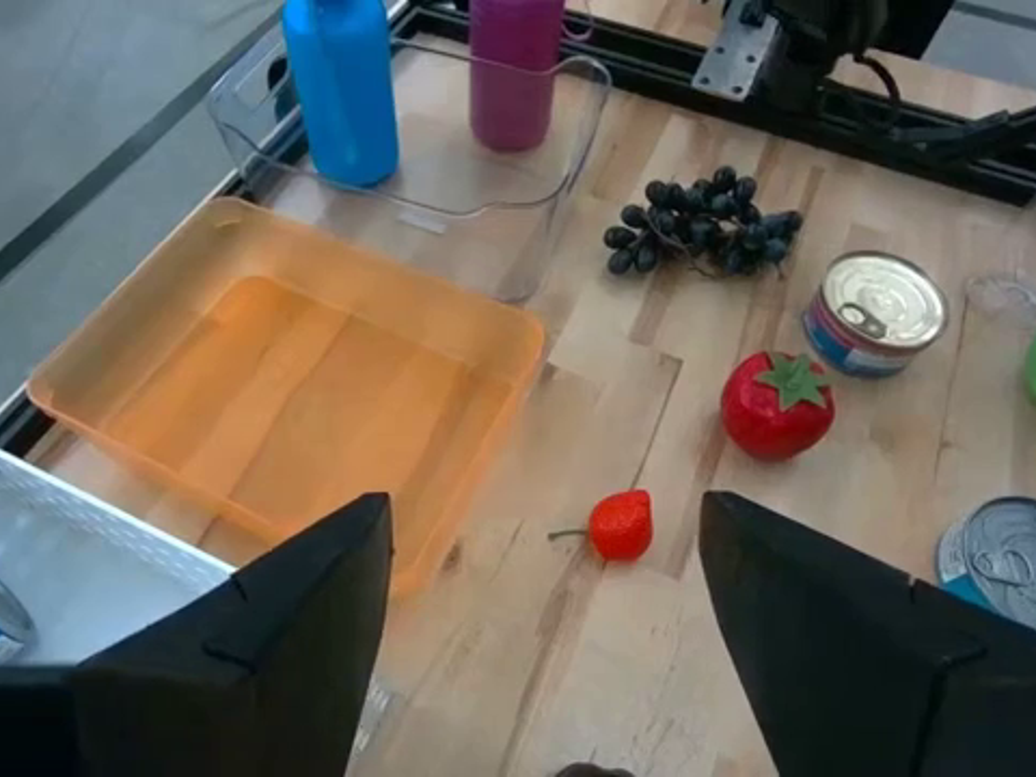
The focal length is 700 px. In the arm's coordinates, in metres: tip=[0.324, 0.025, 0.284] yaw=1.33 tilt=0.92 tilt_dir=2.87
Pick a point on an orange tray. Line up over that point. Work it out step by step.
Orange tray: at (288, 374)
Going straight down, the gripper lands at: (493, 744)
Error right in the picture ≈ -0.140 m
Error up in the picture ≈ 0.230 m
Picture right, in the arm's axes = (cos(yaw), sin(yaw)) = (cos(1.33), sin(1.33)) = (0.238, 0.971)
Picture up, in the arm's axes = (-sin(yaw), cos(yaw)) = (-0.971, 0.238)
Move = error right · picture right + error up · picture up = -0.140 · (0.238, 0.971) + 0.230 · (-0.971, 0.238) = (-0.257, -0.081) m
Target = tip + move = (0.324, 0.025) + (-0.257, -0.081) = (0.067, -0.056) m
Distance to move = √((-0.257)² + (-0.081)²) = 0.269 m
Lined up to begin with (within 0.02 m)? 0.269 ≥ 0.02, so no
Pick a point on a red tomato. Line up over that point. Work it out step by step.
Red tomato: at (775, 396)
Going straight down, the gripper lands at: (493, 744)
Error right in the picture ≈ 0.166 m
Error up in the picture ≈ 0.179 m
Picture right, in the arm's axes = (cos(yaw), sin(yaw)) = (cos(1.33), sin(1.33)) = (0.238, 0.971)
Picture up, in the arm's axes = (-sin(yaw), cos(yaw)) = (-0.971, 0.238)
Move = error right · picture right + error up · picture up = 0.166 · (0.238, 0.971) + 0.179 · (-0.971, 0.238) = (-0.134, 0.204) m
Target = tip + move = (0.324, 0.025) + (-0.134, 0.204) = (0.190, 0.229) m
Distance to move = √((-0.134)² + 0.204²) = 0.244 m
Lined up to begin with (within 0.02 m)? 0.244 ≥ 0.02, so no
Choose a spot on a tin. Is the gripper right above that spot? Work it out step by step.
Tin: at (1026, 562)
Going straight down, the gripper lands at: (493, 744)
Error right in the picture ≈ 0.301 m
Error up in the picture ≈ 0.087 m
Picture right, in the arm's axes = (cos(yaw), sin(yaw)) = (cos(1.33), sin(1.33)) = (0.238, 0.971)
Picture up, in the arm's axes = (-sin(yaw), cos(yaw)) = (-0.971, 0.238)
Move = error right · picture right + error up · picture up = 0.301 · (0.238, 0.971) + 0.087 · (-0.971, 0.238) = (-0.013, 0.313) m
Target = tip + move = (0.324, 0.025) + (-0.013, 0.313) = (0.311, 0.338) m
Distance to move = √((-0.013)² + 0.313²) = 0.313 m
Lined up (within 0.02 m)? 0.313 ≥ 0.02, so no
